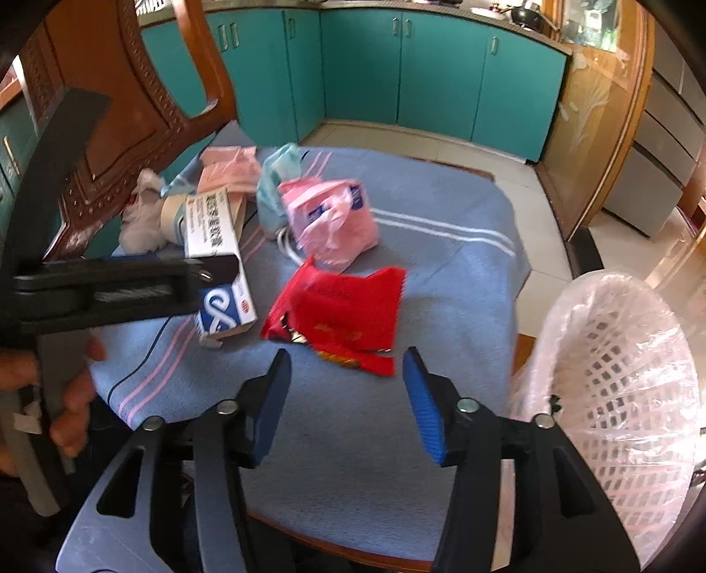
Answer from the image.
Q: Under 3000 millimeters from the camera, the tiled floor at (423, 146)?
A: Yep
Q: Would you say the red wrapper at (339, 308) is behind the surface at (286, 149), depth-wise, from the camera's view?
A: Nope
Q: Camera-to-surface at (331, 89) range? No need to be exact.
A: 1238 millimeters
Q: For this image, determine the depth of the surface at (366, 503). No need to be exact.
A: 117 millimeters
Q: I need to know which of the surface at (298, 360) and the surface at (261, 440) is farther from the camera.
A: The surface at (298, 360)
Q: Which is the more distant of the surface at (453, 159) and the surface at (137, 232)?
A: The surface at (453, 159)
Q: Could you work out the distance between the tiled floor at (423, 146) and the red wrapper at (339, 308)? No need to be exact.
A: 1395 millimeters
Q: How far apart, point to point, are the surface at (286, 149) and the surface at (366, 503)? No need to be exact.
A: 286 millimeters
